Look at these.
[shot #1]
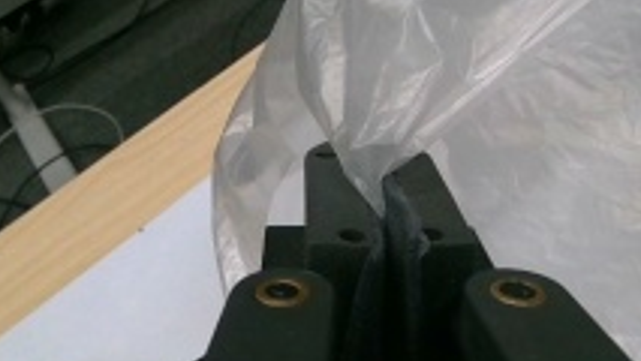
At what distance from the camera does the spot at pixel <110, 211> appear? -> Around 0.39 m
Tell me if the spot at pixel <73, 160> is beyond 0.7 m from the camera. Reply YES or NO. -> YES
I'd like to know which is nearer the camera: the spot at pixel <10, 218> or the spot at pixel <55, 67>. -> The spot at pixel <10, 218>
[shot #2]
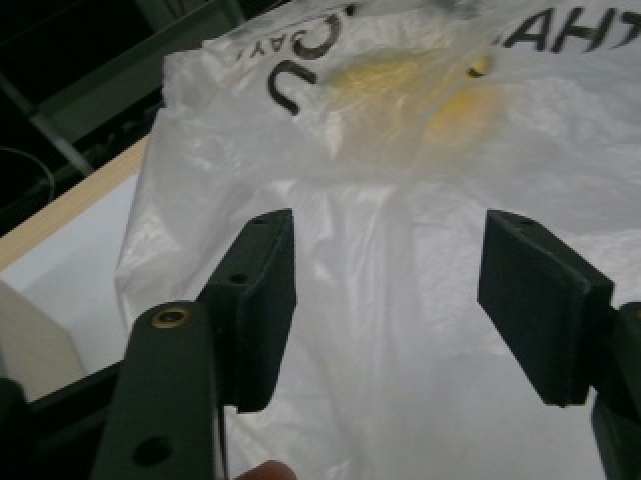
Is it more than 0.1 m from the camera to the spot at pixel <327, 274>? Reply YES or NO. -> YES
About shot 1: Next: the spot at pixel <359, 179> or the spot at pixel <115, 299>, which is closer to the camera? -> The spot at pixel <359, 179>
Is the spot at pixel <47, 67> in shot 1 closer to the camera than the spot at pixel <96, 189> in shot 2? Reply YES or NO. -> NO
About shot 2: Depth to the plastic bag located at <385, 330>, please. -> Around 0.20 m
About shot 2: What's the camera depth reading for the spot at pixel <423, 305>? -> Around 0.21 m
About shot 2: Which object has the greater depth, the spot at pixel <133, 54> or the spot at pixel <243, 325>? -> The spot at pixel <133, 54>
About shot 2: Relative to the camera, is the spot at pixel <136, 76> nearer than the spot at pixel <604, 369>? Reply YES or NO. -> NO
